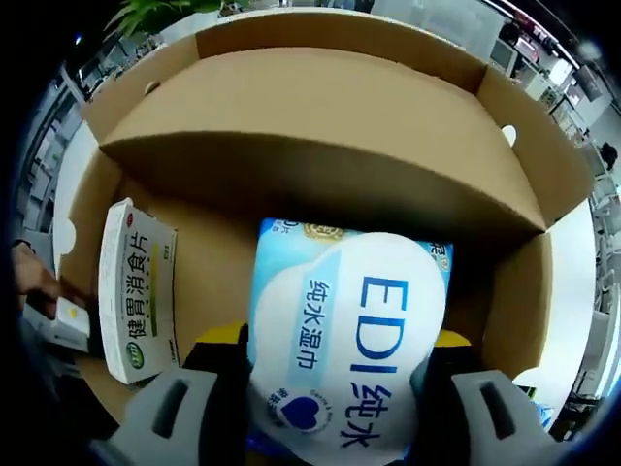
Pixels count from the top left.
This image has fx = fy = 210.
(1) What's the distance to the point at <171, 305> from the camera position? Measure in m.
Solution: 0.122
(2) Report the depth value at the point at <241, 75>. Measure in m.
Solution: 0.086
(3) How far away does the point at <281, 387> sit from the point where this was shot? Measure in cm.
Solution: 6.7
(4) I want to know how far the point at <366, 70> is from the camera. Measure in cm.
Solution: 9.6
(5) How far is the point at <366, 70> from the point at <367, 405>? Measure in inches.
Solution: 7.1
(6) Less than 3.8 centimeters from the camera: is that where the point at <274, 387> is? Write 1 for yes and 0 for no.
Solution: 0
